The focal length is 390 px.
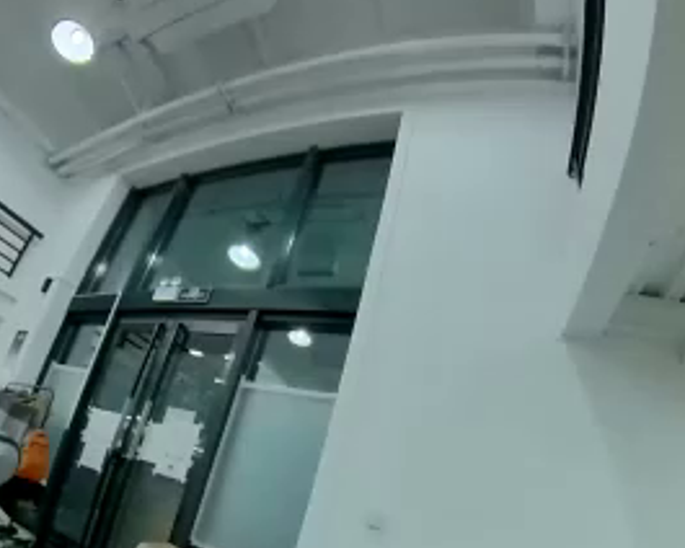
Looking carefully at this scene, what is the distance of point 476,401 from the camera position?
1.937 metres

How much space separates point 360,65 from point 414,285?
92.65 inches

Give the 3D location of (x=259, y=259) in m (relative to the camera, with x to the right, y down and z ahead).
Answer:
(-0.730, -0.144, 3.555)

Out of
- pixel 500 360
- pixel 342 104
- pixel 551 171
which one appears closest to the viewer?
pixel 500 360

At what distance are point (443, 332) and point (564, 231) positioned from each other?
1.074 meters

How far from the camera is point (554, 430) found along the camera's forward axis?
1.757m

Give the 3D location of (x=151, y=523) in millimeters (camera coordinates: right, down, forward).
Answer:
(-1379, 1728, 2177)

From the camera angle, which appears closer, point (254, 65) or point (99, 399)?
point (99, 399)

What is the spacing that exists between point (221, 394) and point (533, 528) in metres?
2.196

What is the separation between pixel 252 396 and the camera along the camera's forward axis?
2657 mm

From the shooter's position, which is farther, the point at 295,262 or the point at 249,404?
the point at 295,262

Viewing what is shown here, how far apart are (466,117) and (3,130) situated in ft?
17.725

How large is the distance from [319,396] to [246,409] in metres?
0.550

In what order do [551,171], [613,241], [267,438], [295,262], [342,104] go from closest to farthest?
1. [613,241]
2. [267,438]
3. [551,171]
4. [295,262]
5. [342,104]

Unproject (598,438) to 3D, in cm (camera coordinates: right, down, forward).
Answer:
(129.5, 70.0, 168.3)

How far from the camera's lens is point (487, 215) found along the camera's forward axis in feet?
8.863

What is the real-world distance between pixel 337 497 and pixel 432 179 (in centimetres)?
232.3

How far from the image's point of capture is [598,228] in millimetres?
1567

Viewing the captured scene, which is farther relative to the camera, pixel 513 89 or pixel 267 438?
pixel 513 89

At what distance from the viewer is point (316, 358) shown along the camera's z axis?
2794mm

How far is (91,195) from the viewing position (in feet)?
15.788

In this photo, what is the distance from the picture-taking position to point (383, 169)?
3.903 metres

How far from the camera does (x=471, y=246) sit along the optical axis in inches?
101.23
